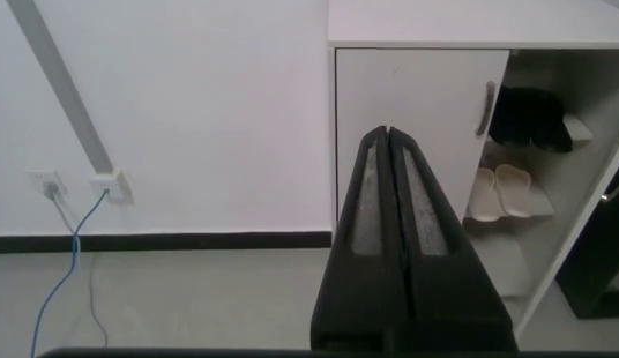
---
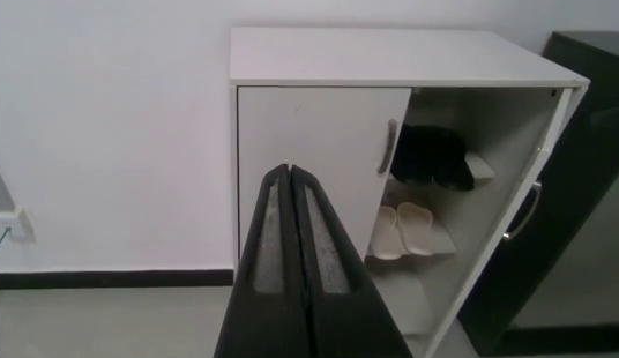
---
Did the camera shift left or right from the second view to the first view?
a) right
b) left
b
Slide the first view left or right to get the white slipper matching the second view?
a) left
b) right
a
